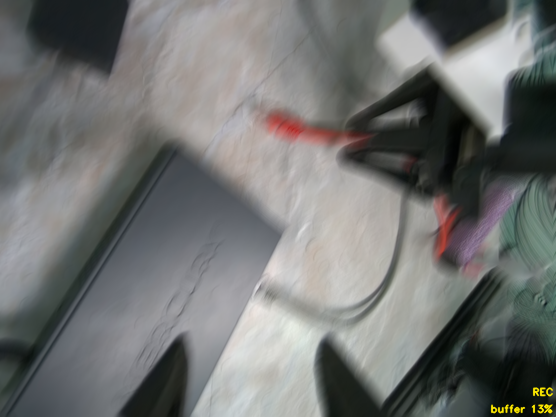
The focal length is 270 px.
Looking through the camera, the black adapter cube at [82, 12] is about 12 cm away.
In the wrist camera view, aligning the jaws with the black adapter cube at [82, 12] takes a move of 8 cm left and 10 cm up.
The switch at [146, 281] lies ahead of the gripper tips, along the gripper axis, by 5 cm.
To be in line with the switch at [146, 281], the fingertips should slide 6 cm left.
